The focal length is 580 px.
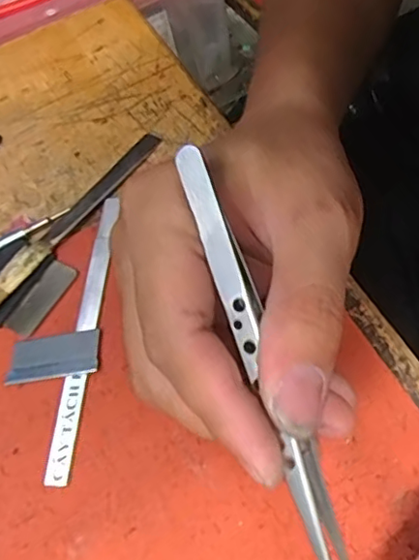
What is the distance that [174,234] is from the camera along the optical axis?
0.550 feet

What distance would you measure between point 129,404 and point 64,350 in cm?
3.7

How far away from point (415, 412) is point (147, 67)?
0.791ft

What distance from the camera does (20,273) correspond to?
26.8 cm

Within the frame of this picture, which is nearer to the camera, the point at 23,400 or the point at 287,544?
the point at 287,544

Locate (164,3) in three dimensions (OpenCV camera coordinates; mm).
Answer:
(-37, -223, 443)

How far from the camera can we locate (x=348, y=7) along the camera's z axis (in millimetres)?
277

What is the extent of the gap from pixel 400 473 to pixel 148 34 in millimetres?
282

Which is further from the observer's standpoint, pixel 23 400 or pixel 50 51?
pixel 50 51

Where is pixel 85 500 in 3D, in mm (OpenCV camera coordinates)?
(-43, 77, 229)

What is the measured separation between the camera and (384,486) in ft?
0.69

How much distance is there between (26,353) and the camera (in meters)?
0.26

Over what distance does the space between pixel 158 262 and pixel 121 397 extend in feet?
0.31

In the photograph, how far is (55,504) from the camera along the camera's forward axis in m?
0.23

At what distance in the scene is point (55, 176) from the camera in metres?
0.31

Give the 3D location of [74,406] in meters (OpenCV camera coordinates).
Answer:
(-0.052, 0.047, 0.244)

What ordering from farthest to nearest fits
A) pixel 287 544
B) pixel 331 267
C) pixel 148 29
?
pixel 148 29, pixel 287 544, pixel 331 267

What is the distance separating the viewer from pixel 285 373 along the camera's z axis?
0.15m

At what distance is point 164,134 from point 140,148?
0.01 meters

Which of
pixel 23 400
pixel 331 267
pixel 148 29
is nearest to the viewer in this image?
pixel 331 267

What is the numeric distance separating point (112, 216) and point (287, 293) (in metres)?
0.14

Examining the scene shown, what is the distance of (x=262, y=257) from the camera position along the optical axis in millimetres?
185
